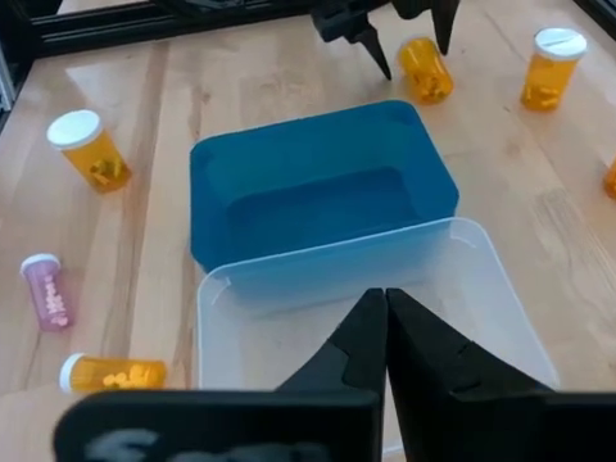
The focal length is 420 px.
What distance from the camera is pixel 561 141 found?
377mm

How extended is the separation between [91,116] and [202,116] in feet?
0.388

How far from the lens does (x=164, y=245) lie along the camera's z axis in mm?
372

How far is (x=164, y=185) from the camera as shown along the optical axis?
41.6 cm

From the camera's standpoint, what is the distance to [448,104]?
1.405 feet

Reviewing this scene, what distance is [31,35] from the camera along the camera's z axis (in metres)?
0.570

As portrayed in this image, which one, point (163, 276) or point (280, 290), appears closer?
point (280, 290)

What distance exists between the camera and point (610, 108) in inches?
15.49

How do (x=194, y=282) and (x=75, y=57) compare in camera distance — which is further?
(x=75, y=57)

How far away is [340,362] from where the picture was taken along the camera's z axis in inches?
2.59

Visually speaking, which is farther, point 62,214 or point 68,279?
point 62,214

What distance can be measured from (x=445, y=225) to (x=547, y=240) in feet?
0.380

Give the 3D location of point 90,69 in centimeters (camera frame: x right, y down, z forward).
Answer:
(-27.9, -20.8, 55.8)

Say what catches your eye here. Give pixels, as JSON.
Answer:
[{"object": "clear bin", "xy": [494, 308]}]

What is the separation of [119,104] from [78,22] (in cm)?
19.1

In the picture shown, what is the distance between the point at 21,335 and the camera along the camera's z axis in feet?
1.112

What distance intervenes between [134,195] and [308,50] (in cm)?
27.7

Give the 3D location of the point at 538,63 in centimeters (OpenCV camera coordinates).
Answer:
(21.8, -15.8, 37.4)
